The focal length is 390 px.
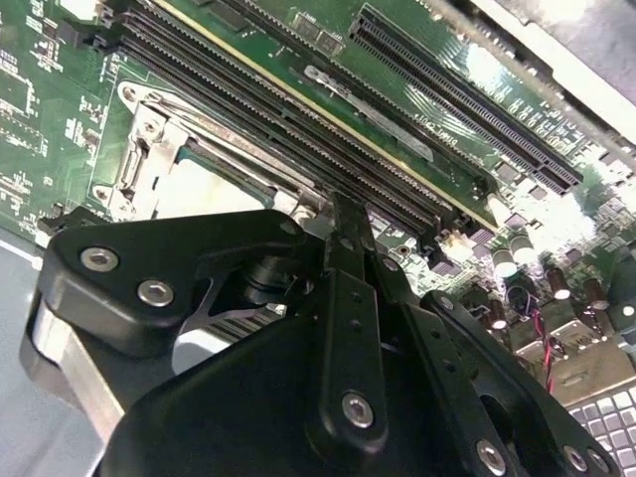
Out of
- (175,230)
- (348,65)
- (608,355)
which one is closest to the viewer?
(175,230)

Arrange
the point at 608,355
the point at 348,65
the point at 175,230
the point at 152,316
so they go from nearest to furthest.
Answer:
1. the point at 152,316
2. the point at 175,230
3. the point at 348,65
4. the point at 608,355

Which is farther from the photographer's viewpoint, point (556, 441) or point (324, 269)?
point (324, 269)

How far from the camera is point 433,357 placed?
0.083 meters

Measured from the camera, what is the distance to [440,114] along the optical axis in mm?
134

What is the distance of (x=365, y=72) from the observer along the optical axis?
0.426 feet

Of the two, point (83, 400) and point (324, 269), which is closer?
point (83, 400)

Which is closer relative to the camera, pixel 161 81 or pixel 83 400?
pixel 83 400

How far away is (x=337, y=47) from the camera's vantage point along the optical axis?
12.6cm

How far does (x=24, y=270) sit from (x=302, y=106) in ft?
0.578

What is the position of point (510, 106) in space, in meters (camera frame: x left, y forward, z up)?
(-0.064, 0.128, 0.043)

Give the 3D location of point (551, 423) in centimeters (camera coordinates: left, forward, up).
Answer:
(-5.0, 8.3, -4.0)

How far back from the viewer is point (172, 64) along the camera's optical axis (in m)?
0.137

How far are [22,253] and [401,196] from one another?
0.203 m

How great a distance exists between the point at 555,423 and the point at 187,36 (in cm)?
15.1

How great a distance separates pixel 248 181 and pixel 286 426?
112 millimetres

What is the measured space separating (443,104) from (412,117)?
0.052 feet

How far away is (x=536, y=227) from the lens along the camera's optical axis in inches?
6.01

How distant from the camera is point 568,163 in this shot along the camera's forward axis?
13.6cm

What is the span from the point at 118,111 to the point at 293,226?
0.092m

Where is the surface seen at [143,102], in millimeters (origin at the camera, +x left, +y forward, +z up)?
(65, 147, 50)

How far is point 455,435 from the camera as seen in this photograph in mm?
66

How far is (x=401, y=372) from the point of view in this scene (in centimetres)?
8.6
